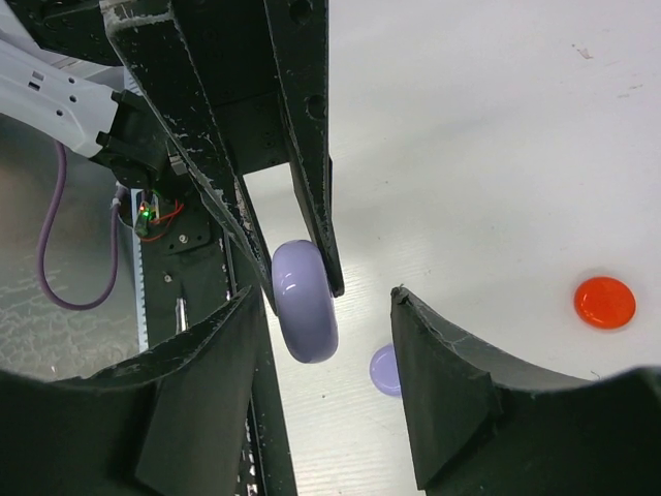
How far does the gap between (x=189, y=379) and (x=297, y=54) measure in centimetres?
11.3

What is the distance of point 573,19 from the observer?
0.471 m

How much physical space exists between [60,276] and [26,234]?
0.105 metres

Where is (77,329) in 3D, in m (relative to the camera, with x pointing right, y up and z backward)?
(-0.329, -0.104, -0.521)

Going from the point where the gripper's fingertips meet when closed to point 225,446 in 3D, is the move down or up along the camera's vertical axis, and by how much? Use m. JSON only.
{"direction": "down", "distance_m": 0.031}

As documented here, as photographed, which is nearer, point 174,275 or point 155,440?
point 155,440

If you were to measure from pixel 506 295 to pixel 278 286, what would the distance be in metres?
0.324

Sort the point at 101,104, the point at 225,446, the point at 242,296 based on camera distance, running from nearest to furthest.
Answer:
the point at 225,446 < the point at 242,296 < the point at 101,104

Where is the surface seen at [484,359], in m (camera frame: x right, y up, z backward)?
(0.032, -0.022, -0.082)

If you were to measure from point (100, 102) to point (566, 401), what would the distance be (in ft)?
1.500

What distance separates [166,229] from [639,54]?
1.931ft

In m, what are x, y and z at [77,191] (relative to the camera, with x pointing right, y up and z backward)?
(-0.373, 0.085, -0.590)

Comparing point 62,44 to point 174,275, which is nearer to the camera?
point 62,44

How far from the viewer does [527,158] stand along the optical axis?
0.439 meters

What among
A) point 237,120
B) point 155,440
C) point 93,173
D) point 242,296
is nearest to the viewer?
point 155,440

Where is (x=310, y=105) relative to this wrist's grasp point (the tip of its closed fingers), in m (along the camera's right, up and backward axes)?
(-0.006, 0.070, 0.000)

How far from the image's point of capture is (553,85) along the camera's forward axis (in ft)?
1.494

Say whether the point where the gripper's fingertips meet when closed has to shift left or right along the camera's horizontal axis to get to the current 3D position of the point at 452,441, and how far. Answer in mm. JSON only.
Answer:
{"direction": "right", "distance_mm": 25}

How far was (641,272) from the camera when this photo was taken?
0.382 metres

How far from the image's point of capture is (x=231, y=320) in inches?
4.24

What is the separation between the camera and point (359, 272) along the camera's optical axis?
0.452 metres

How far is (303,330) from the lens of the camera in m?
0.149

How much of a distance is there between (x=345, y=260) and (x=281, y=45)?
337 mm

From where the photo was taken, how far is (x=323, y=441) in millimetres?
412

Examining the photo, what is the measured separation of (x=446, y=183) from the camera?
454 millimetres

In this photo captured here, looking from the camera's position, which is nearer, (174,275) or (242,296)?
(242,296)

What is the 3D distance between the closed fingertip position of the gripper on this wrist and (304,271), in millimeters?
12
